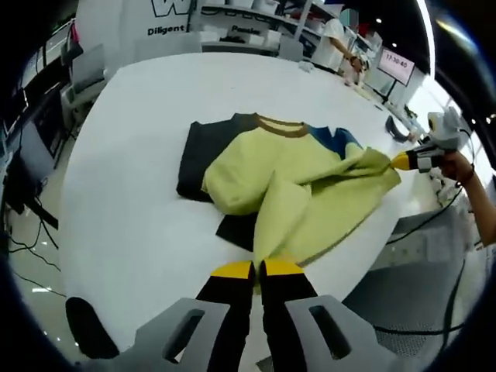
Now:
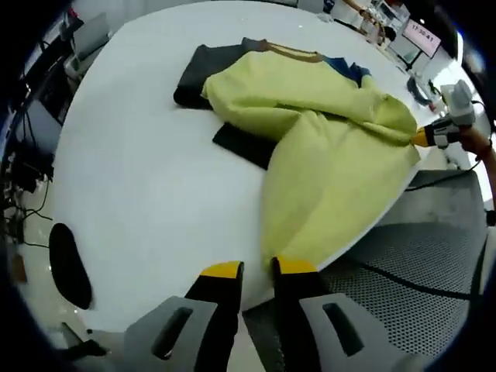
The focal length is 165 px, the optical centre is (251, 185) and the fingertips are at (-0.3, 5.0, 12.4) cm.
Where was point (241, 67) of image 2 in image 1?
[235, 154]
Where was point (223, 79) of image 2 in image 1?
[220, 170]
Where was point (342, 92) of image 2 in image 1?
[327, 166]
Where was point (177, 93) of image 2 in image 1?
[179, 187]
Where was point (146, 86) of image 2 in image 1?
[144, 166]
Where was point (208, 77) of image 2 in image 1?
[206, 169]
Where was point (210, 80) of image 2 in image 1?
[208, 173]
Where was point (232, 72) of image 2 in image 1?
[228, 160]
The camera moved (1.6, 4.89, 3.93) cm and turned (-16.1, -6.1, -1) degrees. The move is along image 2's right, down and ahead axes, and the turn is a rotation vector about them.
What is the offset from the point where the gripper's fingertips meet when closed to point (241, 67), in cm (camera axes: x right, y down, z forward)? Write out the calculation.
In image 1: (235, 154)
Lens distortion: too large to triangulate
Estimated depth ≈ 18.4 cm
Right of the camera ≈ -1.4 cm
Down from the camera ≈ -16.2 cm
Offset = (right, down, depth) − fingertips = (-1.4, -16.2, 18.4) − (-0.3, 5.0, 12.4) = (-1.1, -21.2, 6.0) cm
Between the fingers? no
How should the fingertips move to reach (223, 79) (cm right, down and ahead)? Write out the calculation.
In image 1: (220, 170)
Lens distortion: too large to triangulate
Estimated depth ≈ 16.4 cm
Right of the camera ≈ -3.3 cm
Down from the camera ≈ -12.6 cm
Offset = (right, down, depth) − fingertips = (-3.3, -12.6, 16.4) − (-0.3, 5.0, 12.4) = (-3.0, -17.6, 4.0) cm
Between the fingers? no
